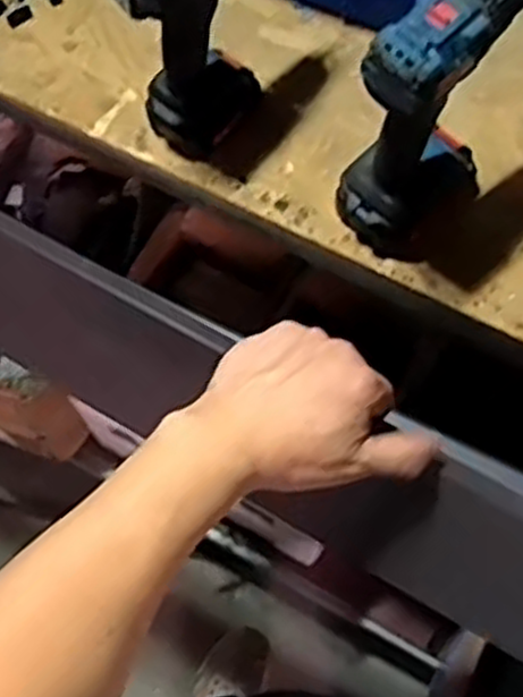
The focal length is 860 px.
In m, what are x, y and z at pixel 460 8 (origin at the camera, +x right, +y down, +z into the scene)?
(0.126, -0.215, 0.550)

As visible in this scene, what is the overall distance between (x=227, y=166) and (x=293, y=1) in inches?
7.80

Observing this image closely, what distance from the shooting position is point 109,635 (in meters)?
0.379

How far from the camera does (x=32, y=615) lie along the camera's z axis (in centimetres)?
35.7

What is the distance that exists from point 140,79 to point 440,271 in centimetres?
33.2

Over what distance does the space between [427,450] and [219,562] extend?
109.9cm

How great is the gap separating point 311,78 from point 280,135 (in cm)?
6.9

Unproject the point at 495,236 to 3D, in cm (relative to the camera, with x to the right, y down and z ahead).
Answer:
(19.9, -9.5, 73.6)

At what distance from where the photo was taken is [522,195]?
0.751 metres

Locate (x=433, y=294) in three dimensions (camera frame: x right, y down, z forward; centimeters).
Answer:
(14.5, -4.5, 72.5)

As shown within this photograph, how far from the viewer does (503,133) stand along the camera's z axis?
775 mm

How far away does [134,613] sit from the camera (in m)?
0.395

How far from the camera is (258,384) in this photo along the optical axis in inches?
18.78

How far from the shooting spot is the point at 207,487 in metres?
0.440

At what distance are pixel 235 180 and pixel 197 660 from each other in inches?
38.53

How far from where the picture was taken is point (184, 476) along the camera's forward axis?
1.436 ft

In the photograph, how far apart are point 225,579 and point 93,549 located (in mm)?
1158

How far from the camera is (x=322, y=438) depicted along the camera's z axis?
46.1 cm
